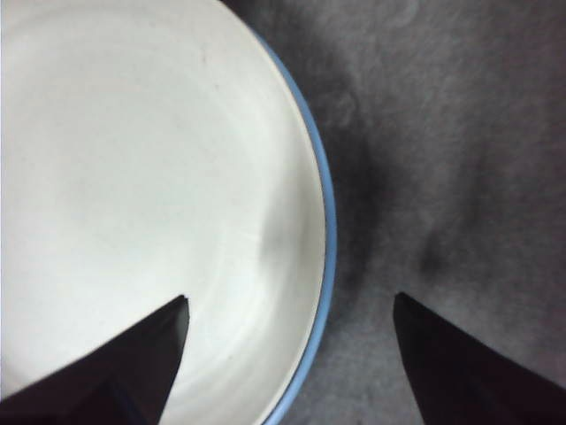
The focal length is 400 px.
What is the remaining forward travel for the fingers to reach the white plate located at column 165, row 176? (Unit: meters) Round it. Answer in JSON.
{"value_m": 0.06}

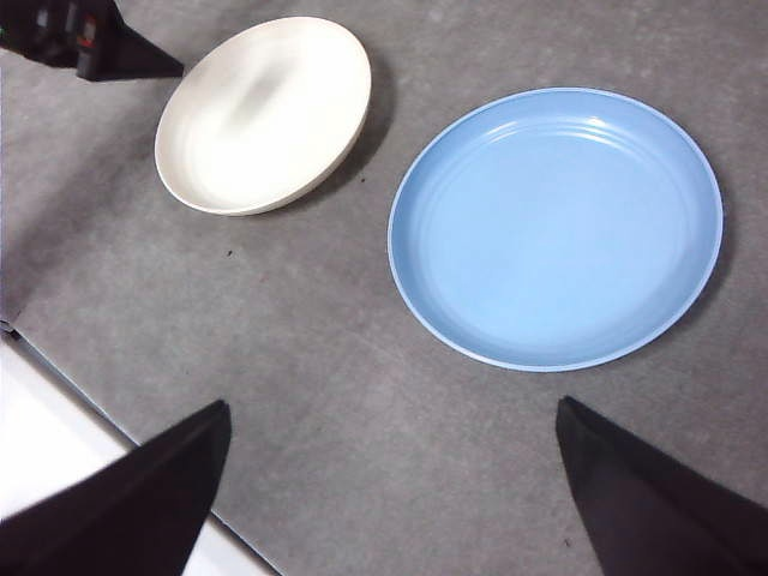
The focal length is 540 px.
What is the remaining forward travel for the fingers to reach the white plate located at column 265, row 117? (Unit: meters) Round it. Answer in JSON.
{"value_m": 0.40}

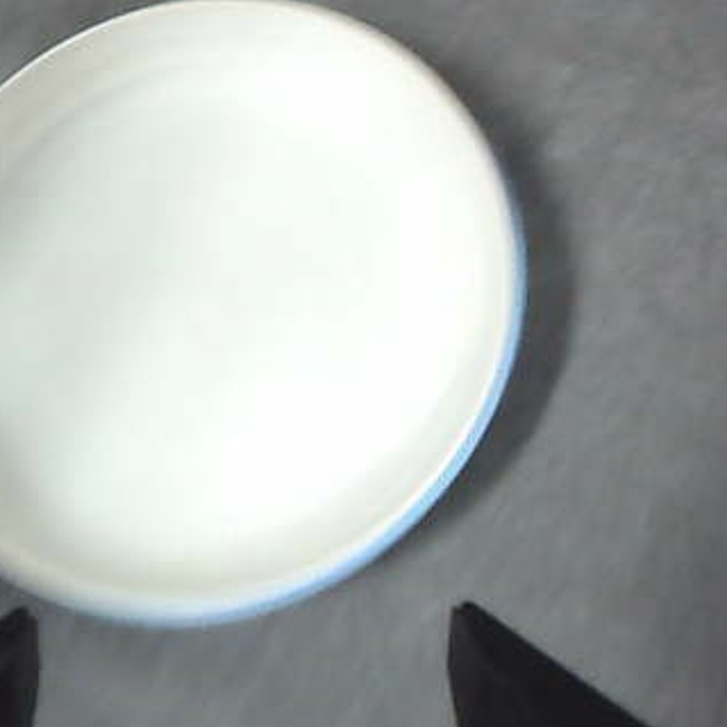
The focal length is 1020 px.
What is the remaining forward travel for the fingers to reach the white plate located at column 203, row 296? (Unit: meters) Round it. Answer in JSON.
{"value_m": 0.23}

